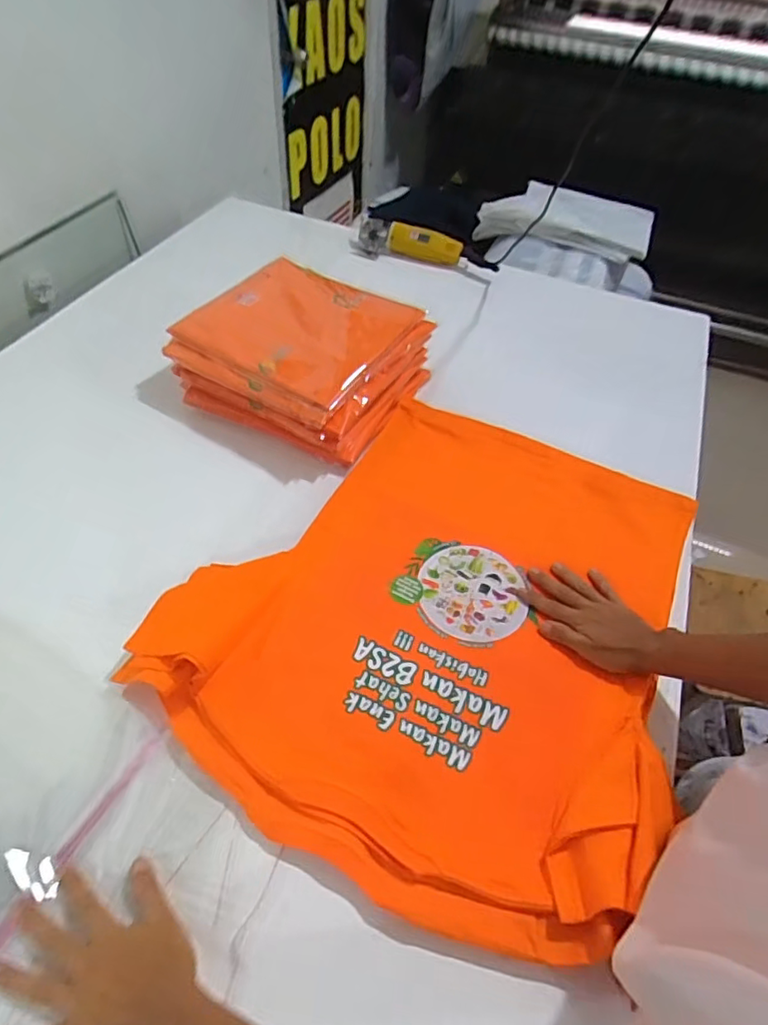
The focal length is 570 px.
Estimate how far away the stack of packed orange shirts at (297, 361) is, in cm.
99.3
